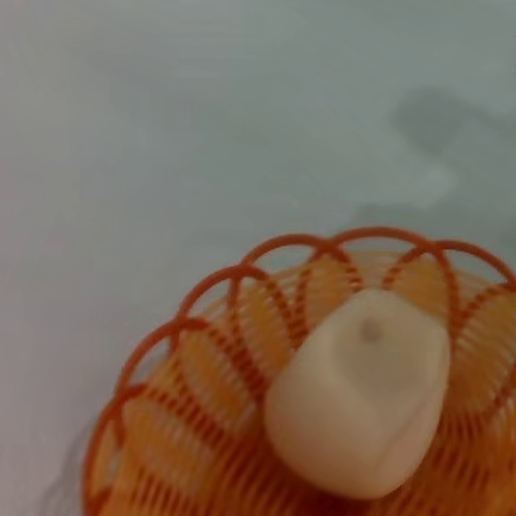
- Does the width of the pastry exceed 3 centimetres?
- yes
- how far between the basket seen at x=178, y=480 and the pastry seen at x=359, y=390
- 5.8 centimetres
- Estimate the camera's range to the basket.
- 30.3 centimetres
